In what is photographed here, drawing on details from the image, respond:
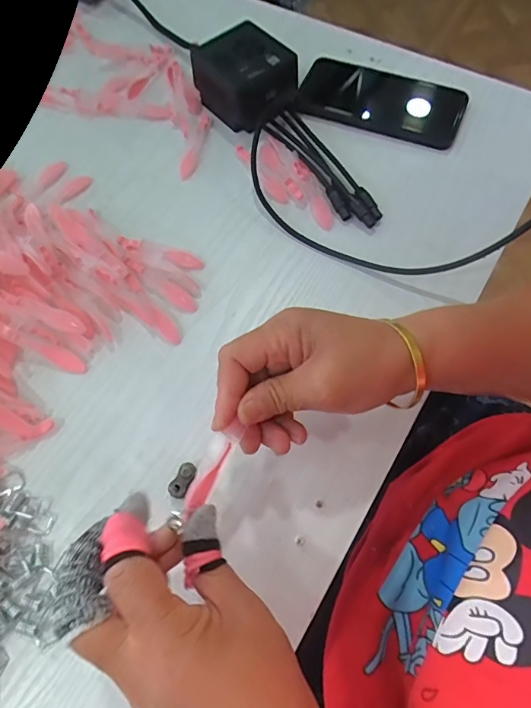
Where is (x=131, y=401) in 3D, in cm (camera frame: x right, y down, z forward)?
(-9.9, 3.5, 33.0)

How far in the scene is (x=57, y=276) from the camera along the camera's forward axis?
0.366 m

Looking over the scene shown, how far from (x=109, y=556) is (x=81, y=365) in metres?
0.180

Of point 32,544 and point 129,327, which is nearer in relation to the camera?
point 32,544

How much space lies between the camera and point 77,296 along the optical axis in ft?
1.179

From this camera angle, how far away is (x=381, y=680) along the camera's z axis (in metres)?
0.301

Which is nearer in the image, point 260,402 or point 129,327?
point 260,402

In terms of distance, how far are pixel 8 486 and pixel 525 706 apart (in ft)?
1.029

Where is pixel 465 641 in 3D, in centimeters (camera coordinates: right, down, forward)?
(9.9, 14.1, 22.1)

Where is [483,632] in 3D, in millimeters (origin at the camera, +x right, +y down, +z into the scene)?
(106, 135, 218)

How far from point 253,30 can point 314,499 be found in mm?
423

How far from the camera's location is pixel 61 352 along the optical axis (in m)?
0.343

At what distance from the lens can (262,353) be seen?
0.246 metres

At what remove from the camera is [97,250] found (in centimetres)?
36.6

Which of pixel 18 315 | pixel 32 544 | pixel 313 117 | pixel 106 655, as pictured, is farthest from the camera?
pixel 313 117

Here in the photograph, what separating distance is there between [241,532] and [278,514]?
0.086 ft

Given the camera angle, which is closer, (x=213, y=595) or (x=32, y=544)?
(x=213, y=595)

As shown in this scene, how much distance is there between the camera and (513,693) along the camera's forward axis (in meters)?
0.192

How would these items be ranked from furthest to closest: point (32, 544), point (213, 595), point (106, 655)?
point (32, 544) → point (213, 595) → point (106, 655)

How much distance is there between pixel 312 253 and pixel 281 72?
180 mm

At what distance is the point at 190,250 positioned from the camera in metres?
0.389

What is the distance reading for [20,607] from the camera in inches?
10.87

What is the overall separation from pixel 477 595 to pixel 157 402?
22.9cm
